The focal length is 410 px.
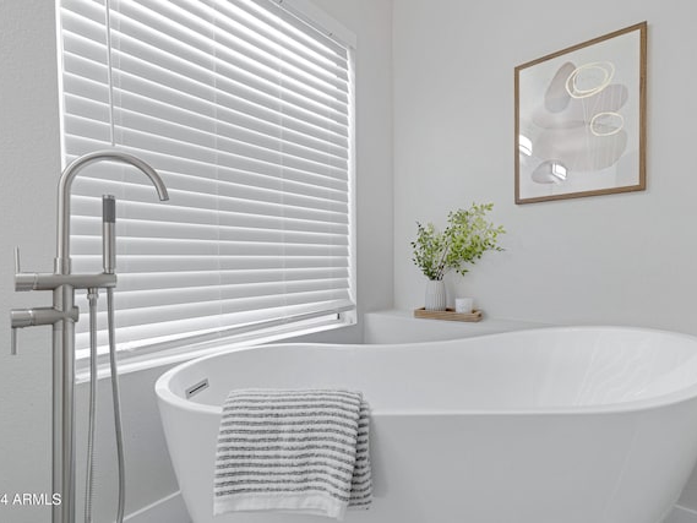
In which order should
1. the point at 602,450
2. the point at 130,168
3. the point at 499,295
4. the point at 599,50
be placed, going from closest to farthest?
the point at 602,450
the point at 130,168
the point at 599,50
the point at 499,295

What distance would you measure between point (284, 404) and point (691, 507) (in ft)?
5.31

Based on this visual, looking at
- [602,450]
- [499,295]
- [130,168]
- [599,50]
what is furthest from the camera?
[499,295]

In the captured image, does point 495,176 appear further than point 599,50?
Yes

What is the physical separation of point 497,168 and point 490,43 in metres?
0.66

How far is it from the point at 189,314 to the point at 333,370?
24.3 inches

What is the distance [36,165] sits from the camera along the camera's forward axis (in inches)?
44.2

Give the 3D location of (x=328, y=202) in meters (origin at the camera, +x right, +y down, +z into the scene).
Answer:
(-0.10, -0.31, 2.16)

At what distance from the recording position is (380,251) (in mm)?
2474

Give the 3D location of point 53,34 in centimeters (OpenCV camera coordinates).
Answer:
(-80, -62, 116)

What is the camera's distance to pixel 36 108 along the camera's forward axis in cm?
112

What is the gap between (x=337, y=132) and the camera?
2235 millimetres

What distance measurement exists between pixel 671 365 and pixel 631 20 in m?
1.39

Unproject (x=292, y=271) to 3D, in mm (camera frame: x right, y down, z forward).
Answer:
(-264, 46, 1959)

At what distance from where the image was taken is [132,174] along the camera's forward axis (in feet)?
4.56

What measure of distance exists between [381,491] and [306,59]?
1.88 m

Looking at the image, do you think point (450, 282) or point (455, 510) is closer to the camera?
point (455, 510)

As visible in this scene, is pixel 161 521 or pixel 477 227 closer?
pixel 161 521

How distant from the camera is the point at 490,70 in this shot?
6.95 feet

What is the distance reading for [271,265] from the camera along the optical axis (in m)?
1.84

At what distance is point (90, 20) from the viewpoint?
128cm

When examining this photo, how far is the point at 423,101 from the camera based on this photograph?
7.92 feet

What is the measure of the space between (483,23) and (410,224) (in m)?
1.14
